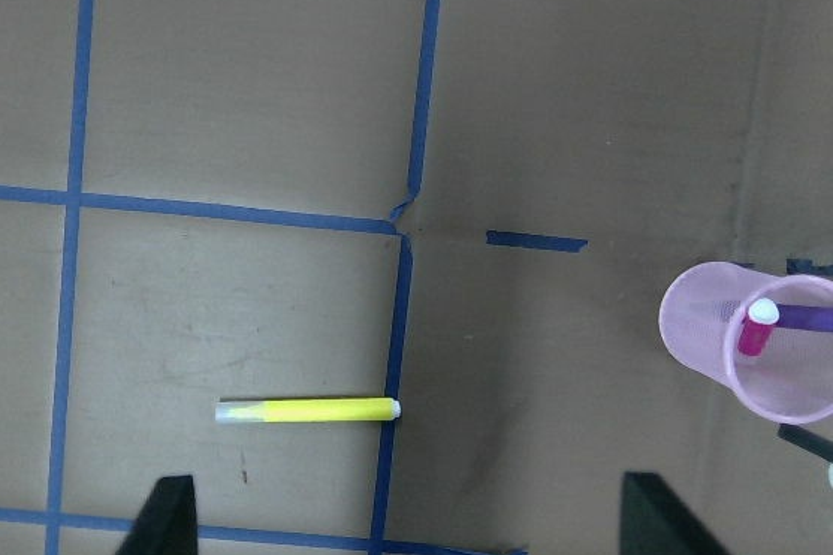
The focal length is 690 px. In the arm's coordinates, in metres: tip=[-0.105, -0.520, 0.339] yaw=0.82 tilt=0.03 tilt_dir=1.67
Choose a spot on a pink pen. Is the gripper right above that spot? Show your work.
Pink pen: at (761, 317)
Where the gripper would land: (367, 271)
Offset right in the picture ≈ 0.233 m
Offset up in the picture ≈ -0.017 m
Picture right, in the arm's axes = (cos(yaw), sin(yaw)) = (cos(0.82), sin(0.82)) = (0.682, 0.731)
Picture up, in the arm's axes = (-sin(yaw), cos(yaw)) = (-0.731, 0.682)
Move = offset right * picture right + offset up * picture up = 0.233 * (0.682, 0.731) + (-0.017) * (-0.731, 0.682) = (0.171, 0.159) m
Target = tip + move = (-0.105, -0.520) + (0.171, 0.159) = (0.066, -0.361) m
Distance to move = sqrt(0.171^2 + 0.159^2) = 0.233 m
Lined up (within 0.02 m)? 0.233 >= 0.02, so no
